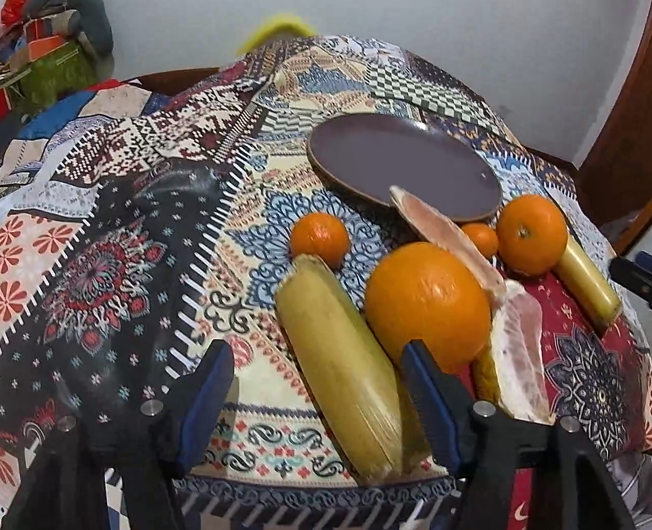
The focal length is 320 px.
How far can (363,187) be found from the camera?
0.828 feet

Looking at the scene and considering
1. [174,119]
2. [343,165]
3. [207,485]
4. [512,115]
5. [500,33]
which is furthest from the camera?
[512,115]

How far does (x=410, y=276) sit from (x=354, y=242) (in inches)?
3.66

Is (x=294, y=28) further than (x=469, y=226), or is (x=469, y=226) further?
(x=294, y=28)

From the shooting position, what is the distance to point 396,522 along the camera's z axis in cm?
10.1

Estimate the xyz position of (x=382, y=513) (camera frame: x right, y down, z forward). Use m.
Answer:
(0.025, 0.108, 0.104)

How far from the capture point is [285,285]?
0.496ft

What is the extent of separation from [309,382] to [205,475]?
0.06 m

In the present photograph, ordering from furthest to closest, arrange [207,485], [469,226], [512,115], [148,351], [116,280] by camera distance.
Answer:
[512,115] → [469,226] → [116,280] → [148,351] → [207,485]

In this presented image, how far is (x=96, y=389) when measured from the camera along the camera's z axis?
0.393 ft

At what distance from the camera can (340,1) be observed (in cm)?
103.4

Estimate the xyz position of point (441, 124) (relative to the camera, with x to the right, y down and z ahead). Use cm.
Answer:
(16.3, -19.7, 39.2)

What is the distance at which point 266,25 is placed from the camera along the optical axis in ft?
3.63

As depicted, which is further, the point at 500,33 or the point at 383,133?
the point at 500,33

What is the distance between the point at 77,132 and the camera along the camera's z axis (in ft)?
1.89

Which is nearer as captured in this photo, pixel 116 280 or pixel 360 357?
pixel 360 357

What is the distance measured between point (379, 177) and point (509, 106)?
5.921 ft

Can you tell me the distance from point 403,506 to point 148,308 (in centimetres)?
16.0

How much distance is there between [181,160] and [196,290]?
0.441 ft

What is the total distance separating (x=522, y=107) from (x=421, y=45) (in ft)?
2.54

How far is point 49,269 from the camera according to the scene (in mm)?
177

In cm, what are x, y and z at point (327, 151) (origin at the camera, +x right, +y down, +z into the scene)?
(0.2, -10.4, 27.6)

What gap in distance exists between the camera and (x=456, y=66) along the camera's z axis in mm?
1297
